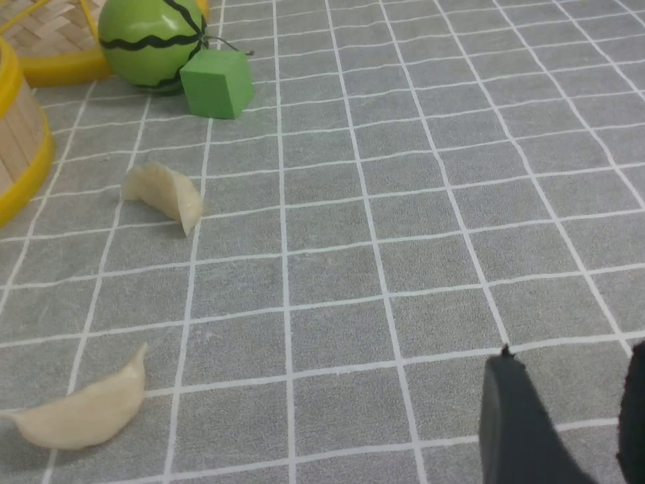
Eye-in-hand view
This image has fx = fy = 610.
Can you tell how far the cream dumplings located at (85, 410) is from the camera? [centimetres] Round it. That's 24 centimetres.
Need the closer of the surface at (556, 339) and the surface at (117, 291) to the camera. It's the surface at (556, 339).
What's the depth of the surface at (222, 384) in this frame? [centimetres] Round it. Looks like 26 centimetres.
